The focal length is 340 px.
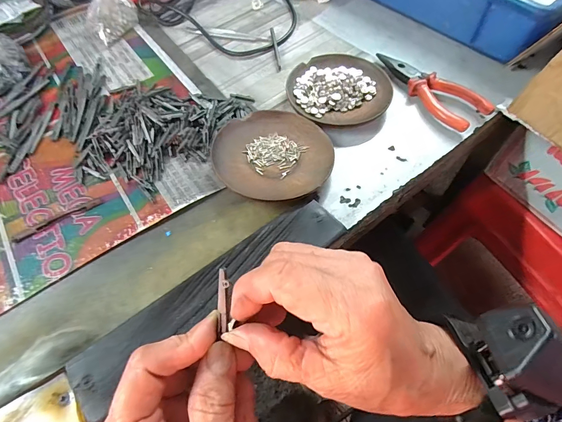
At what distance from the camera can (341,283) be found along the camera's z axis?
149 mm

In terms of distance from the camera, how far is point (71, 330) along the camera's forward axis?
10.03 inches

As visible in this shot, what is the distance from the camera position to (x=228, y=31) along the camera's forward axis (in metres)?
0.462

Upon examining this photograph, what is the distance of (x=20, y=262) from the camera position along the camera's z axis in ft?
0.943

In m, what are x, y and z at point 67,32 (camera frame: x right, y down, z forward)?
(-0.298, -0.249, 0.472)

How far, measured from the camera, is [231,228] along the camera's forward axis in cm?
30.1

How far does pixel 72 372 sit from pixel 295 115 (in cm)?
29.4

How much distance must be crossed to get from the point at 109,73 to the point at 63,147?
124mm

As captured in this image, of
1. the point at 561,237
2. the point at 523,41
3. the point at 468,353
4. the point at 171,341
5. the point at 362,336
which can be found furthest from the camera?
the point at 561,237

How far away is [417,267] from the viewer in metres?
0.440

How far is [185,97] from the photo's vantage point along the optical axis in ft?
1.270

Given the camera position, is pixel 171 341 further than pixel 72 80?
No

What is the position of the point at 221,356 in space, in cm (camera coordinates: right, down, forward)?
(-3.0, 7.4, 17.1)

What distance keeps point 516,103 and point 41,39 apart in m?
0.597

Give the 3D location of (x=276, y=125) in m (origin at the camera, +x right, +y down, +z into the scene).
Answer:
(-0.004, -0.090, 0.354)

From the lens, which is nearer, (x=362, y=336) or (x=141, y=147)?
(x=362, y=336)

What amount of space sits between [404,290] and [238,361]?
0.303m

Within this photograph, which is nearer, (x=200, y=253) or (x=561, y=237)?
(x=200, y=253)

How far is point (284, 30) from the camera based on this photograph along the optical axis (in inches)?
18.13

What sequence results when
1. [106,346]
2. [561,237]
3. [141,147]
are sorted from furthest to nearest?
[561,237] → [141,147] → [106,346]

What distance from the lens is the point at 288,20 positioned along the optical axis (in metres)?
0.473

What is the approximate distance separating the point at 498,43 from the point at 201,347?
46.1 cm

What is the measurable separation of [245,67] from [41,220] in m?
0.283
